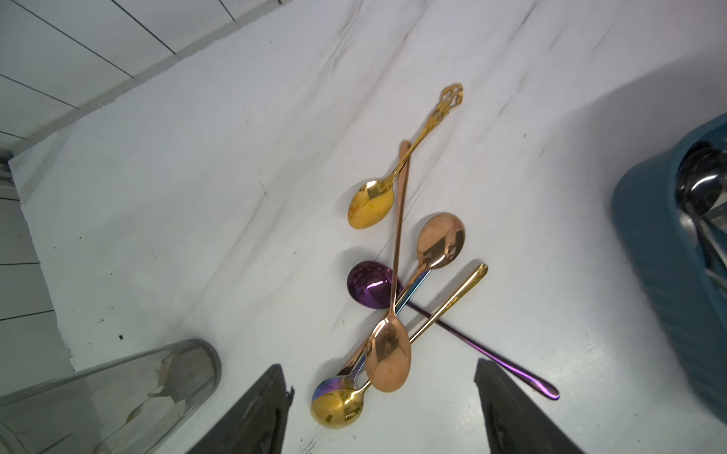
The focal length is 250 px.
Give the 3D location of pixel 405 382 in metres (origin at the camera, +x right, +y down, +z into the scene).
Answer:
(0.027, 0.132, 0.233)

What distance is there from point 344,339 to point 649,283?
26.4 centimetres

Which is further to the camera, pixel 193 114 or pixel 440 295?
pixel 193 114

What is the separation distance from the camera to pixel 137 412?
6.49 inches

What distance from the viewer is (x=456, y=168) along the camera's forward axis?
9.38 inches

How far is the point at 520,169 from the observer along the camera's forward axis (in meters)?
0.234

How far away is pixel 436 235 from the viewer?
0.227m

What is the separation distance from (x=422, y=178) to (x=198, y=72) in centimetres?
25.1

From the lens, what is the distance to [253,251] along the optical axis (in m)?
0.249

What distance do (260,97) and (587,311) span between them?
35.9 centimetres

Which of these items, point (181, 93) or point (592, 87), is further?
point (181, 93)

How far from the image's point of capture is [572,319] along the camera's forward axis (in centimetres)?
22.6

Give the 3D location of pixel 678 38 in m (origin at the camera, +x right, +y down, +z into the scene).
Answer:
(0.273, -0.161, 0.229)

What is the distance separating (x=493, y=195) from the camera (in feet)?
0.771

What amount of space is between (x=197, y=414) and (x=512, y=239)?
336 millimetres

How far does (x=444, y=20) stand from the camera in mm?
246

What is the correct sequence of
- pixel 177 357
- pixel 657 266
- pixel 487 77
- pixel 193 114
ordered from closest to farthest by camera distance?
pixel 657 266 < pixel 177 357 < pixel 487 77 < pixel 193 114

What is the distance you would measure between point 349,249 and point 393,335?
0.269ft

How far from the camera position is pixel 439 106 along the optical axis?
241 millimetres

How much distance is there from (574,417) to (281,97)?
15.21 inches

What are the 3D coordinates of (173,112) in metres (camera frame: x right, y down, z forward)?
(-0.209, -0.112, 0.264)

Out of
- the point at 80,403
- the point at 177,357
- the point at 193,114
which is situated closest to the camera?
the point at 80,403

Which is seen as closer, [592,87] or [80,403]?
[80,403]
